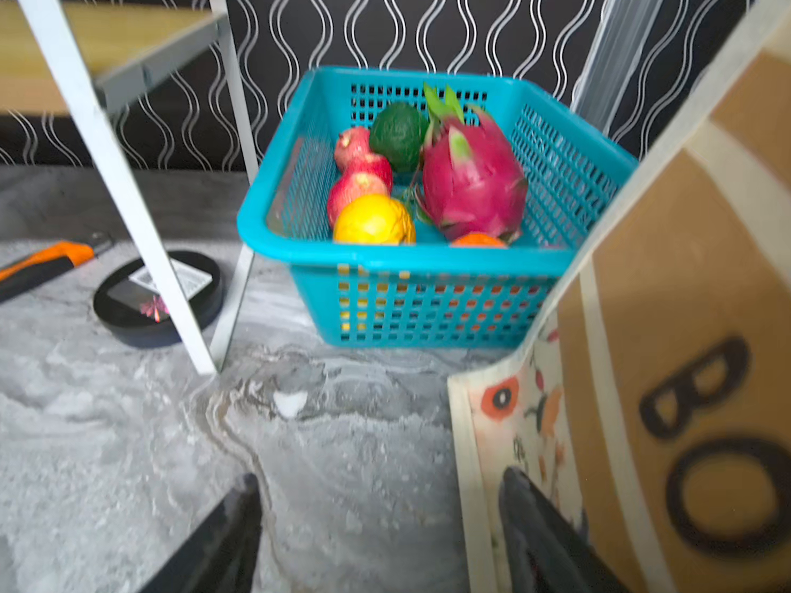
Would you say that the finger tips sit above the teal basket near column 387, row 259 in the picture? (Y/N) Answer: N
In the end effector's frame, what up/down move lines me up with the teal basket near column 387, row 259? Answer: up 2.6 cm
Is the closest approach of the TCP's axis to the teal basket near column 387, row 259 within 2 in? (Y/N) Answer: Y
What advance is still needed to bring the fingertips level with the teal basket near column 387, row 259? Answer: 8.6 cm
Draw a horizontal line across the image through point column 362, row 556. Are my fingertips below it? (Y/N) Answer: N
